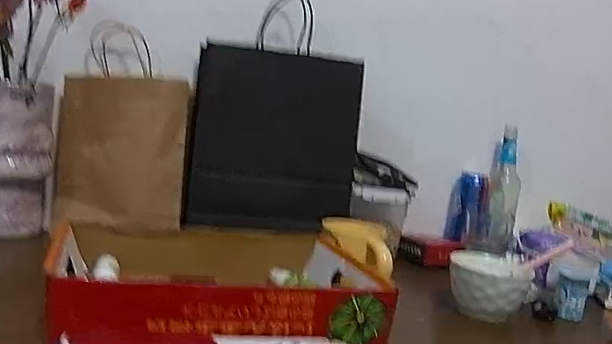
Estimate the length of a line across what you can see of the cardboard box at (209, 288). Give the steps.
Actual size ≈ 32.6 cm
Opposite edges: (46, 284), (397, 293)
Size in the image = √((397 - 46)² + (293 - 284)²) = 351 px
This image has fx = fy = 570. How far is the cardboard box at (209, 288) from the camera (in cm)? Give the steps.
Distance = focal length × actual size / size in the image = 570 × 32.6 / 351 = 52.9 cm
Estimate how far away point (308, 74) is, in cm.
85.1
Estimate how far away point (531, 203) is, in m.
1.069
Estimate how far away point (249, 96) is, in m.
0.850
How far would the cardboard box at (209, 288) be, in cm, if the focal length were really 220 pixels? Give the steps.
Distance = focal length × actual size / size in the image = 220 × 32.6 / 351 = 20.4 cm
